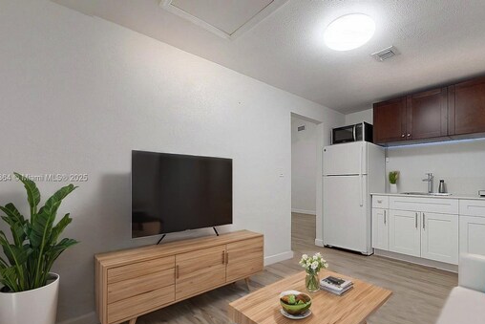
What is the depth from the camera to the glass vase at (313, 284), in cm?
167.5
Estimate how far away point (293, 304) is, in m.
1.362
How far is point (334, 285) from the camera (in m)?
1.714
